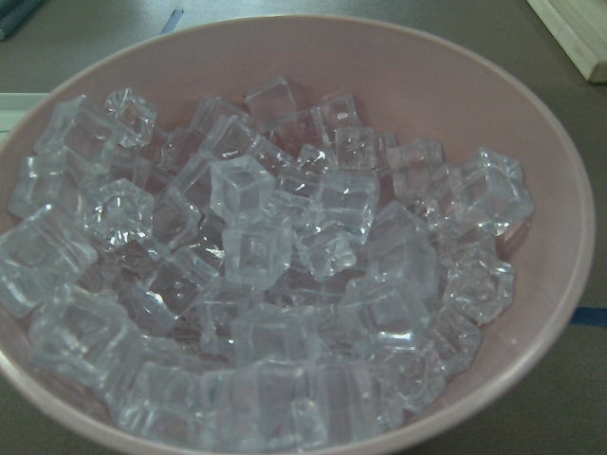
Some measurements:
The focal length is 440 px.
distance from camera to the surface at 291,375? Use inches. approximately 4.5 in
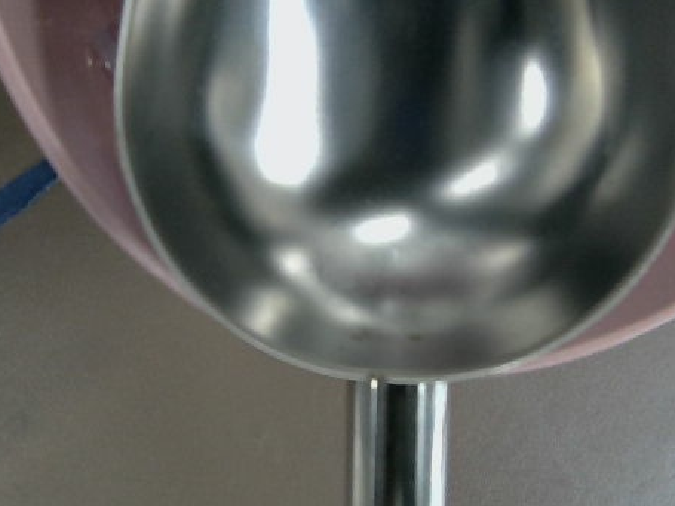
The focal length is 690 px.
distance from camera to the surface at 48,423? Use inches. approximately 10.0 in
